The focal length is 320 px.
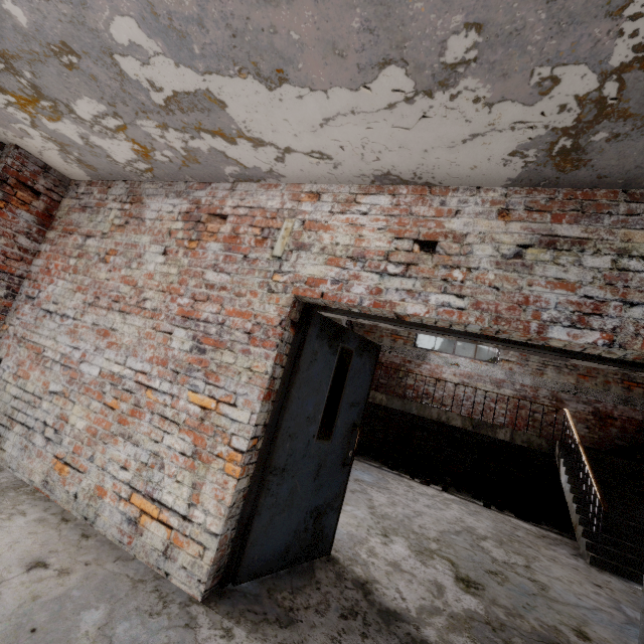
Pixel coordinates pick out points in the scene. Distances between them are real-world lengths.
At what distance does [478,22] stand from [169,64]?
175 cm

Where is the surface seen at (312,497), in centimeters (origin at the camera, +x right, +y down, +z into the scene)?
(-9, 161, 295)

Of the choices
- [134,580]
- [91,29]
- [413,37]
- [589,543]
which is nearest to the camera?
[413,37]

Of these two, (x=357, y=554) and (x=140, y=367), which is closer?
(x=140, y=367)

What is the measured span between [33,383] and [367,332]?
9.53m

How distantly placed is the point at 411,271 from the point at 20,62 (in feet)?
10.5

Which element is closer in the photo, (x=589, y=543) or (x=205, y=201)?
(x=205, y=201)

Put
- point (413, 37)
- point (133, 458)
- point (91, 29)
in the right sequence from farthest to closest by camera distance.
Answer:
point (133, 458), point (91, 29), point (413, 37)

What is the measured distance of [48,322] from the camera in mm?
3490

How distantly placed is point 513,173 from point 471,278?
72 centimetres

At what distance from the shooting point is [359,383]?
11.0 ft

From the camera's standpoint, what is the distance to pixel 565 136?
1.73 m

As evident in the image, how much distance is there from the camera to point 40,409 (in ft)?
10.4

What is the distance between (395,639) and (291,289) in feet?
8.74

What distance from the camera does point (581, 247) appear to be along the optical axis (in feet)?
6.40

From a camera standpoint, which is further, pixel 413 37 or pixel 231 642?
pixel 231 642

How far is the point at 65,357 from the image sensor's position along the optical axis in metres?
3.24

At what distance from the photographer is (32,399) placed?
3240mm

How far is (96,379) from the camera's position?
3.02m

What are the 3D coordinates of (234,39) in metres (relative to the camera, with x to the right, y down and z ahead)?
(-0.46, -1.51, 1.72)

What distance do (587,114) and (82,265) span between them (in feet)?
14.6

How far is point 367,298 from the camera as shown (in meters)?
2.32

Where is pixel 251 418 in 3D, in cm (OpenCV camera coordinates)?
(-52, 71, 238)
